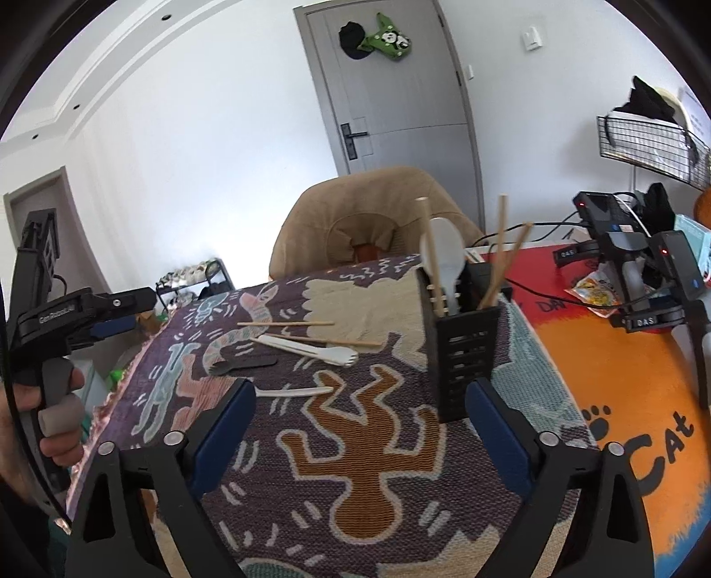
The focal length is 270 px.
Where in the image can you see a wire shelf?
(649, 147)

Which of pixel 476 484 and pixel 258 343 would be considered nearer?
pixel 476 484

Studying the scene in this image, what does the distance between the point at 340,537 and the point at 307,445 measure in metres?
0.099

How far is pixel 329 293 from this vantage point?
471 mm

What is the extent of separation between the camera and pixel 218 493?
0.639ft

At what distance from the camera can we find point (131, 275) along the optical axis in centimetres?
194.4

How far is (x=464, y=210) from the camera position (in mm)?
1609

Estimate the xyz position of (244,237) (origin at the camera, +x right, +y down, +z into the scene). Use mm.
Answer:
(-811, -484, 1763)

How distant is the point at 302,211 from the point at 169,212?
5.469ft

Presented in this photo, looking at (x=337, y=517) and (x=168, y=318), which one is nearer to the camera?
(x=337, y=517)

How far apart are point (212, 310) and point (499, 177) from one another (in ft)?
4.689

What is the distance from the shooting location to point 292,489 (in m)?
0.197

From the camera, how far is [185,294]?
1.915m

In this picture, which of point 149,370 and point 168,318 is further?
point 168,318

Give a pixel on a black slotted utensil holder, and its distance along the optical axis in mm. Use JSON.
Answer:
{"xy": [467, 351], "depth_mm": 178}

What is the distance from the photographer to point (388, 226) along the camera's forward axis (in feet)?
2.143

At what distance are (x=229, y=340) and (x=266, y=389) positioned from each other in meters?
0.159

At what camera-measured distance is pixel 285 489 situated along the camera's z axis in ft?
0.648

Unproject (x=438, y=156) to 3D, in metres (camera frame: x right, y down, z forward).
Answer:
(0.477, -0.900, 1.427)
